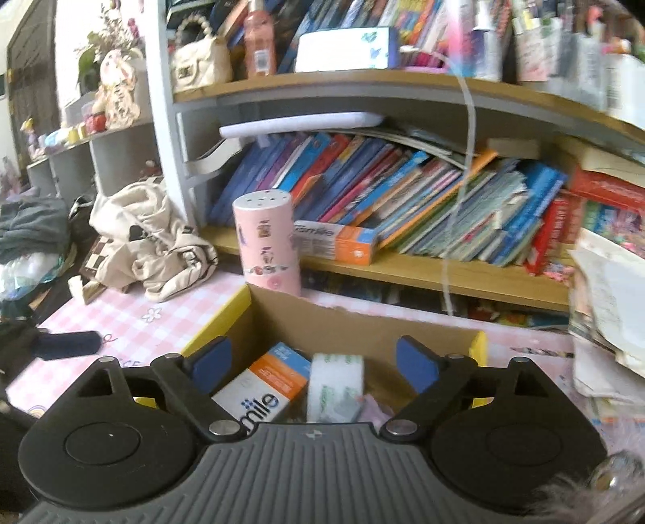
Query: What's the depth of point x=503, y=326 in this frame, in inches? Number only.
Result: 14.9
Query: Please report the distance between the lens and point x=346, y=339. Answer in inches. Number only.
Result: 11.2
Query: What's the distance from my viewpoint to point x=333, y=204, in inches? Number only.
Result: 19.6
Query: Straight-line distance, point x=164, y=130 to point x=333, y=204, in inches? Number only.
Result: 12.8
